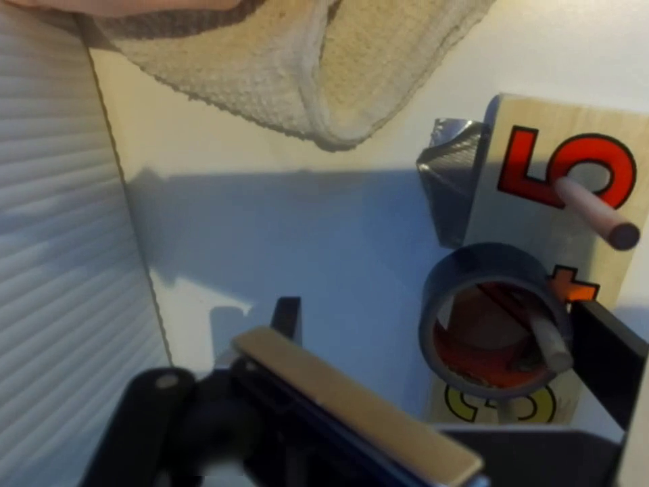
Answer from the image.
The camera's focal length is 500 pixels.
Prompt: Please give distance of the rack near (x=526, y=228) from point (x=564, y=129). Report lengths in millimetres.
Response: around 34 mm

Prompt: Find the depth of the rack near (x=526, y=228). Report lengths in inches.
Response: around 6.5 in

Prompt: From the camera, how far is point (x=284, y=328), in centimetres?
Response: around 12.9 cm

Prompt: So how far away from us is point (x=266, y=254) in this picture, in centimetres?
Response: around 20.5 cm

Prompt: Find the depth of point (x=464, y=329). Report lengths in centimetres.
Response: around 18.4 cm

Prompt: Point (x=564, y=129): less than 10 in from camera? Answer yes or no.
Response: yes

